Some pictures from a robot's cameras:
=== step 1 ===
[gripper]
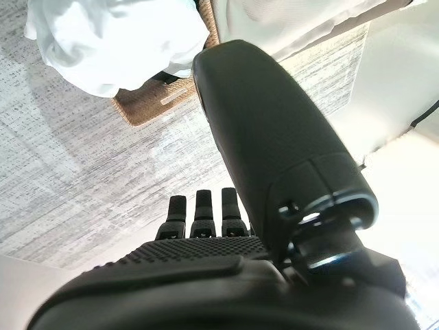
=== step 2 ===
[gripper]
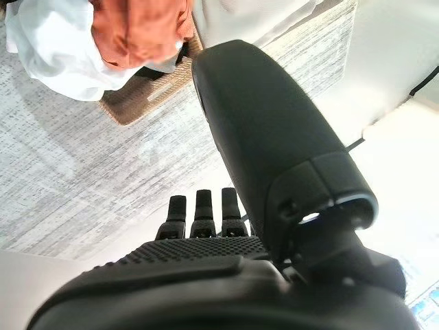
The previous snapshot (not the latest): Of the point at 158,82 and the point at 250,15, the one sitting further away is the point at 158,82.
